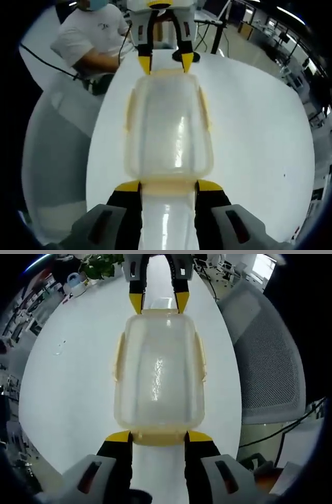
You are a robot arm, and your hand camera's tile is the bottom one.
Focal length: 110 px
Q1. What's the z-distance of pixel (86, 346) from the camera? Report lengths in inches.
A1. 10.5 inches

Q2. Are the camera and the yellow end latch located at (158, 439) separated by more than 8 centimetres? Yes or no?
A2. Yes

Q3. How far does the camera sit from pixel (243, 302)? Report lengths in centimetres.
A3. 22.7 centimetres

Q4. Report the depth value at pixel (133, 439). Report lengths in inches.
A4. 4.1 inches

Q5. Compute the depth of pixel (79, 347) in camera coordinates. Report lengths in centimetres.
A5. 26.9 centimetres

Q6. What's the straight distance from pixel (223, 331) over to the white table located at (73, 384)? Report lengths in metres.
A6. 0.460 metres

